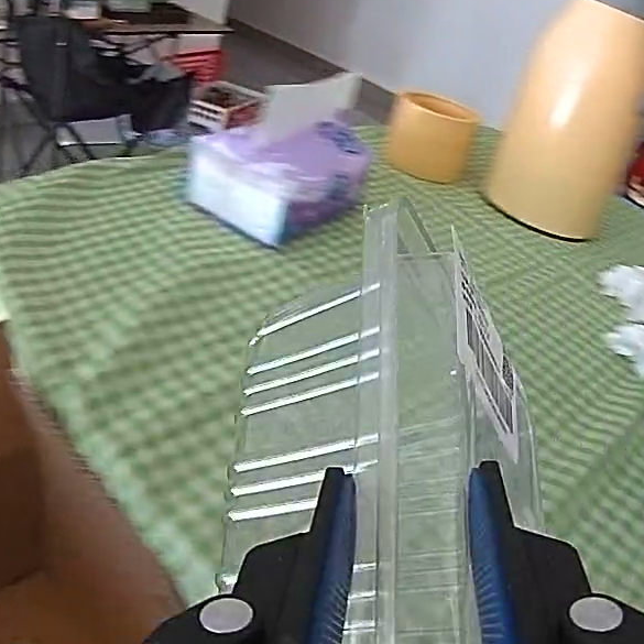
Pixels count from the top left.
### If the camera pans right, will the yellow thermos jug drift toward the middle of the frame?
yes

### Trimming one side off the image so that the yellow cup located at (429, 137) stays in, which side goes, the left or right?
left

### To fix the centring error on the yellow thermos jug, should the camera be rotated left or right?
right

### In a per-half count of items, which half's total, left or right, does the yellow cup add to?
right

